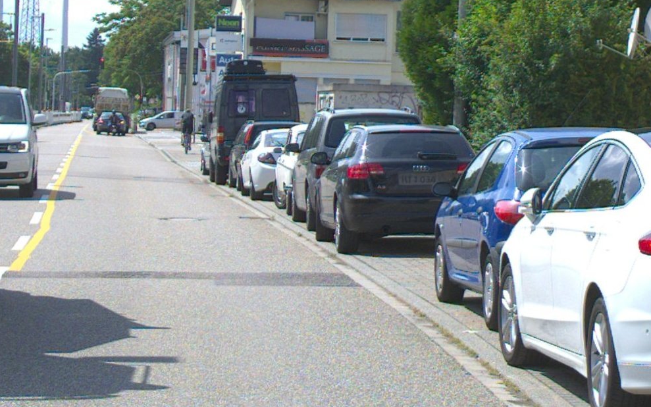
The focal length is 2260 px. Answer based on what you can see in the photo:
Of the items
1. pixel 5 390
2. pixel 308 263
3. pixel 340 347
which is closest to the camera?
pixel 5 390

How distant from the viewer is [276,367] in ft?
45.5

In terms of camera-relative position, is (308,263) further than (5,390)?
Yes

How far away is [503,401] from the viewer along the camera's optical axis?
12.4m

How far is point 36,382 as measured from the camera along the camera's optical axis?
42.3ft

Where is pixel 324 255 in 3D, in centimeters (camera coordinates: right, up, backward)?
(-1, -57, -2481)

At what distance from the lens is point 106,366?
13794 mm

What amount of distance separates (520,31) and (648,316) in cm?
4094

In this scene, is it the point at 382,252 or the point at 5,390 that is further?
the point at 382,252

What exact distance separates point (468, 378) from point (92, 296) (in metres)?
6.05

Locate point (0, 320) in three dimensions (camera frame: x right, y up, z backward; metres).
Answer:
(-2.40, -0.86, -16.69)

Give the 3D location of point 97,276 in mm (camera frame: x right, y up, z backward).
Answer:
(-2153, -685, -21300)

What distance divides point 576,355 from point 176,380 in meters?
2.38

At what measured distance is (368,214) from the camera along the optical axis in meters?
24.9

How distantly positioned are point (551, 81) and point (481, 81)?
587 cm

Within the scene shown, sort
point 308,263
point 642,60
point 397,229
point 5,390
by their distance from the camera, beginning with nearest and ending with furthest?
point 5,390 < point 308,263 < point 397,229 < point 642,60

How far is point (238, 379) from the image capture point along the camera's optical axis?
1322cm

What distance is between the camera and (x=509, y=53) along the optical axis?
5274cm

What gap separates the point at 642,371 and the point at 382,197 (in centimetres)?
1403

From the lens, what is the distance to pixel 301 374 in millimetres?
13477

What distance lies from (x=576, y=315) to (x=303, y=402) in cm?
155

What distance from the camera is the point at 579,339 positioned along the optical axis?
12.3 meters
